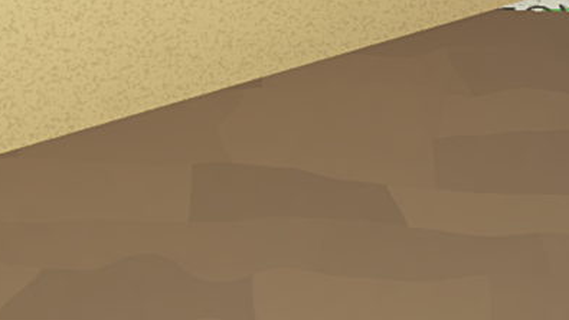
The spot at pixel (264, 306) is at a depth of 46 cm.
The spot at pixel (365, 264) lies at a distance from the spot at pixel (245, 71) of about 12 cm.
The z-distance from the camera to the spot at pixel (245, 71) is 54 cm.
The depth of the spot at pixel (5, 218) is 48 cm.
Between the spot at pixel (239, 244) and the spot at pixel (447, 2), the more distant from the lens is the spot at pixel (447, 2).
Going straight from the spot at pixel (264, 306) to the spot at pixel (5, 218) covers 12 cm.
